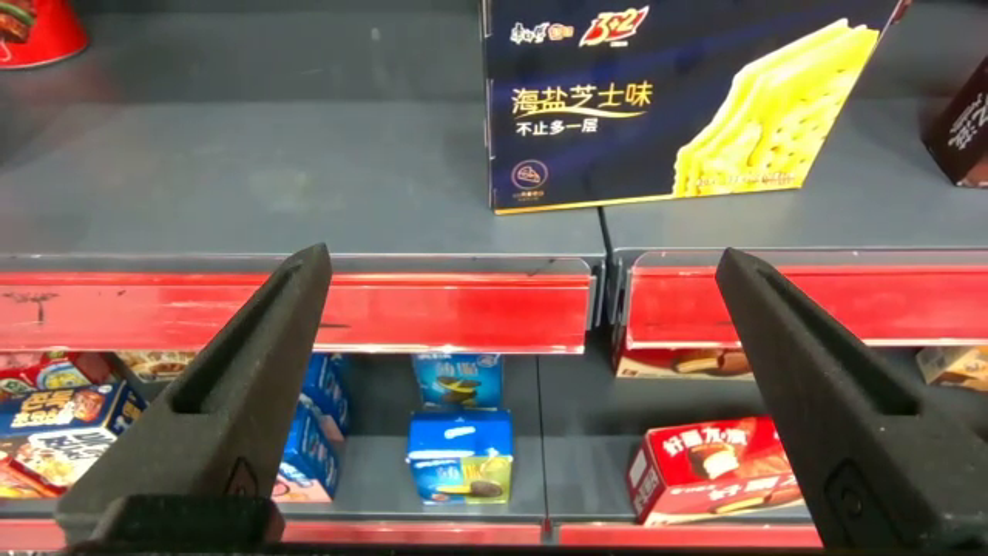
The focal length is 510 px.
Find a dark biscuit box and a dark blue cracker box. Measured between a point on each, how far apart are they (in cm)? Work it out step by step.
Dark biscuit box: at (64, 425), depth ≈ 44.5 cm
Dark blue cracker box: at (667, 99), depth ≈ 21.7 cm
Gap in the image plane ≈ 49.8 cm
Depth gap = 44.5 - 21.7 = 22.8 cm
Straight-line distance = sqrt(gap in the image plane^2 + depth gap^2) = sqrt(49.8^2 + 22.8^2) = 54.8 cm
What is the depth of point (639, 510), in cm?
52.6
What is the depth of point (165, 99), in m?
0.33
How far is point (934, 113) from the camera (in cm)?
30.2
